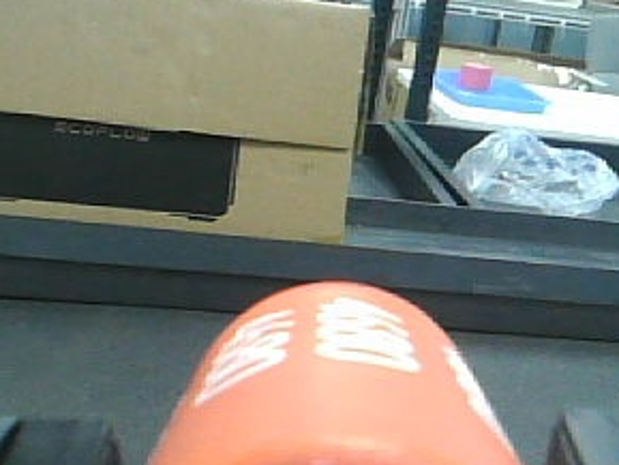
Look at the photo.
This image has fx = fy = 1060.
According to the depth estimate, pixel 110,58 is 89.6 centimeters from the camera.
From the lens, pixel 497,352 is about 97.6 centimeters away.
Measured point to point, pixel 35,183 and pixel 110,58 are 12.6 centimeters apart.
